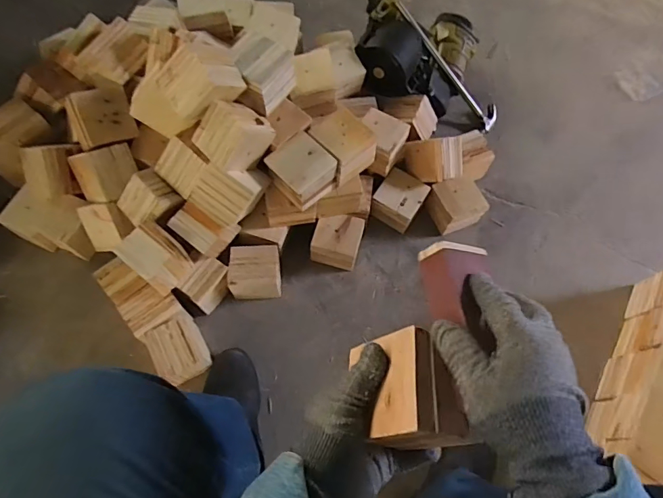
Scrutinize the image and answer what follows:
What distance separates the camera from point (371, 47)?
993 millimetres

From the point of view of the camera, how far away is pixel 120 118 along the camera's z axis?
0.912 meters

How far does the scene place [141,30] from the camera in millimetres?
898

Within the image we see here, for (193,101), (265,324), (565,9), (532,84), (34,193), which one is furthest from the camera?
(565,9)

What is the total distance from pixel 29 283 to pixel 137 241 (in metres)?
0.401

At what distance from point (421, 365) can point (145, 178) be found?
677mm

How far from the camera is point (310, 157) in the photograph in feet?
2.639

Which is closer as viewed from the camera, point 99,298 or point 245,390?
point 245,390

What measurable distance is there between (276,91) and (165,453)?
635 millimetres

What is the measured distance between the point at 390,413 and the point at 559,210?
2.821ft

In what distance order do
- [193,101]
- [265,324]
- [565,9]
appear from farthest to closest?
[565,9]
[265,324]
[193,101]

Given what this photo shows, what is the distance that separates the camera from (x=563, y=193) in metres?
1.078

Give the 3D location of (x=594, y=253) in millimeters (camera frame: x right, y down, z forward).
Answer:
(603, 10, 1027)

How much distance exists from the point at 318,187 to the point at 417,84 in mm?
424

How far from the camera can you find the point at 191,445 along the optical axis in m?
0.454

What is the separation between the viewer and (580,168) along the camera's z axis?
1.112 metres

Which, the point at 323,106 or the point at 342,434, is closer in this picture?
the point at 342,434

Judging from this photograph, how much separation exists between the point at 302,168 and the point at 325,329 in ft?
1.111

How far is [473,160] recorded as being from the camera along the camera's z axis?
0.998 m

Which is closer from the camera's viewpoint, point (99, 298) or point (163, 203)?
point (163, 203)

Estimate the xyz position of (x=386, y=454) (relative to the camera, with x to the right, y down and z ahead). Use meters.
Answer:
(0.054, 0.200, 0.436)

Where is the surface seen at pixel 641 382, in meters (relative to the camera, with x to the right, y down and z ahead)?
(0.538, 0.232, 0.776)

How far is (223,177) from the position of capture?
0.782 meters
